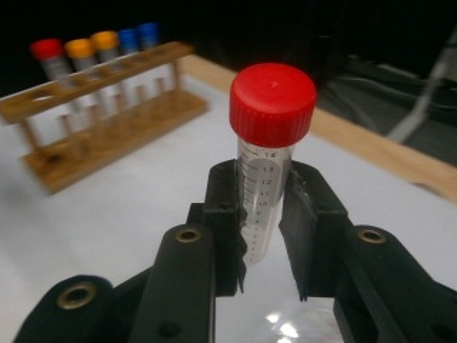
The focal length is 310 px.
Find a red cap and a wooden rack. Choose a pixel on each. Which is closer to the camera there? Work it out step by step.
Red cap: at (272, 100), depth ≈ 5.9 cm
Wooden rack: at (63, 160), depth ≈ 35.0 cm
Depths: 5.9 < 35.0
Closer: red cap
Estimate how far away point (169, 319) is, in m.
0.049
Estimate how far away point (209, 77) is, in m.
0.580
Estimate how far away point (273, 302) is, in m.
0.254
